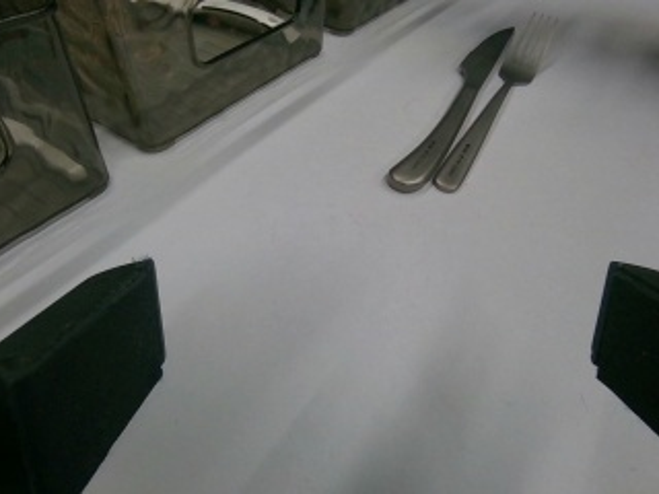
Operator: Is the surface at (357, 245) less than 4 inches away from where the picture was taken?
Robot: no
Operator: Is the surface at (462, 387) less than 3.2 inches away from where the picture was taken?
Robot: no
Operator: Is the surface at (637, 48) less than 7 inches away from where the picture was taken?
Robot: no
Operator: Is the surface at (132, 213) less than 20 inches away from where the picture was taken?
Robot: yes
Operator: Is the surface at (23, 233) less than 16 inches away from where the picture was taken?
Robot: yes
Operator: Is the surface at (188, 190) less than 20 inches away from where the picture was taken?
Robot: yes
